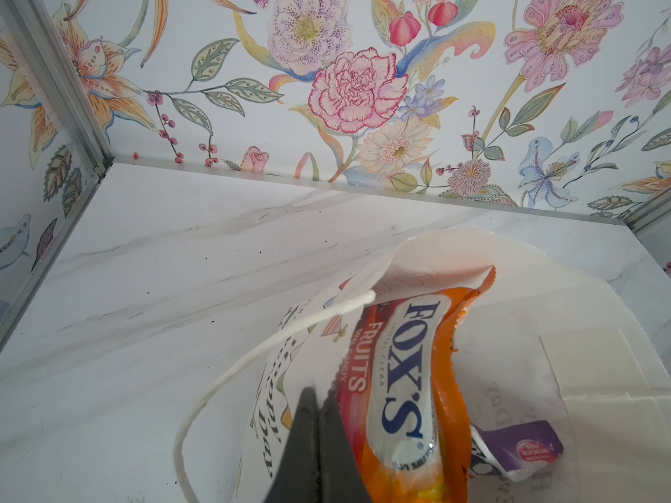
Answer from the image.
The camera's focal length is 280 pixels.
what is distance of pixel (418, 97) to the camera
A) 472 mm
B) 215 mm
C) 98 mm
A

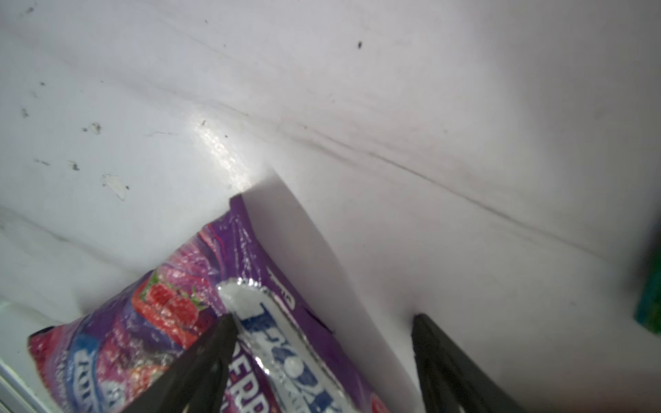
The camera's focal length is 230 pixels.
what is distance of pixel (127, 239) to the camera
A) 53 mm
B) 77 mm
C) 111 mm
C

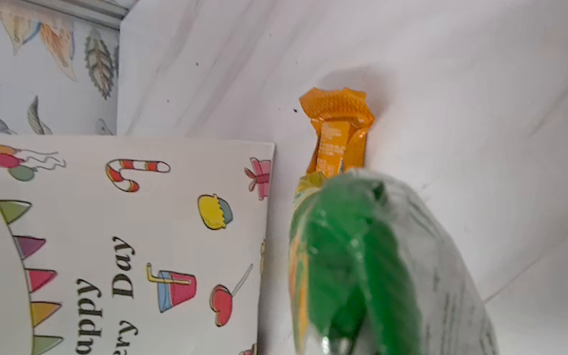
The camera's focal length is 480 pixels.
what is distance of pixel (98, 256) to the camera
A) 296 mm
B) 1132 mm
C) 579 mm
A

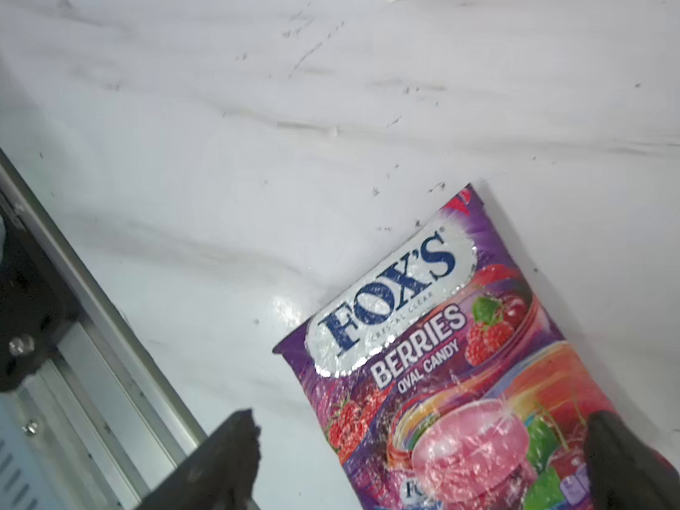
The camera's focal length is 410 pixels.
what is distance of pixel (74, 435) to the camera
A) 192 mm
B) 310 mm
B

